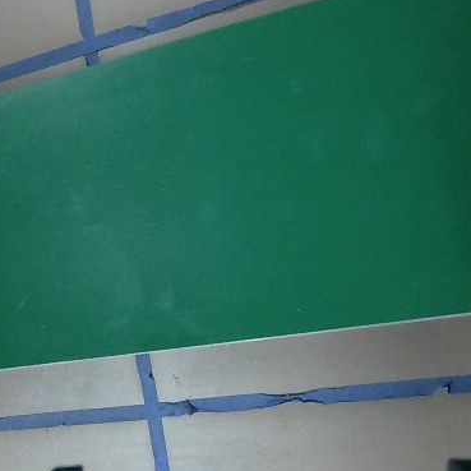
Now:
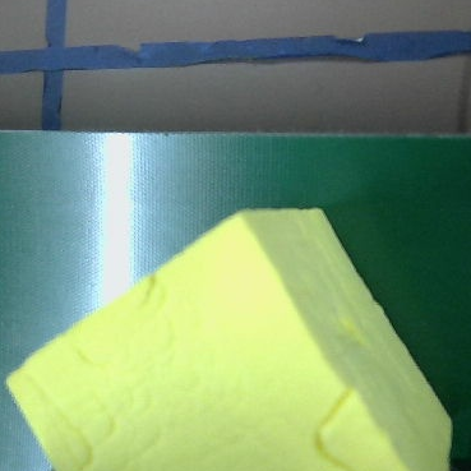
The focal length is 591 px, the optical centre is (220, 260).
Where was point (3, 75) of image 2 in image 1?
[56, 66]
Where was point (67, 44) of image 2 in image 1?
[96, 33]
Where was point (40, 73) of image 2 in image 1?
[82, 57]
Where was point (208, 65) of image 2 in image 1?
[194, 21]
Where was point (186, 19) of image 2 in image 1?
out of view
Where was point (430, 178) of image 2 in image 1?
[336, 19]
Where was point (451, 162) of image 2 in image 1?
[344, 8]
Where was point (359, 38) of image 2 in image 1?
out of view
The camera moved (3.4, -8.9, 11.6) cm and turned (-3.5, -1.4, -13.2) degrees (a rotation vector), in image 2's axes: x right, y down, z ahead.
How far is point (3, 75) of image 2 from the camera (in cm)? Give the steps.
Match in image 1: (56, 66)
Lens distortion: small
Corrected for the turn = (56, 66) rotated by (3.5, 1.4, 13.2) degrees = (121, -5)
Shift in x = 121 - 3 = 118 px
Pixels from centre = 121 - 220 = -99 px
Depth = (focal length * move right - pixels from centre * move ahead) / shift = (591 * 3.4 - (-99) * 11.6) / 118 = (2009.4 - (-1148.4)) / 118 = 3157.8 / 118 = 26.8 cm
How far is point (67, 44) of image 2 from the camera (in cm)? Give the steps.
Match in image 1: (96, 33)
Lens distortion: small
Corrected for the turn = (96, 33) rotated by (3.5, 1.4, 13.2) degrees = (168, -30)
Shift in x = 168 - 67 = 101 px
Pixels from centre = 168 - 220 = -52 px
Depth = (focal length * move right - pixels from centre * move ahead) / shift = (591 * 3.4 - (-52) * 11.6) / 101 = (2009.4 - (-603.2)) / 101 = 2612.6 / 101 = 25.9 cm
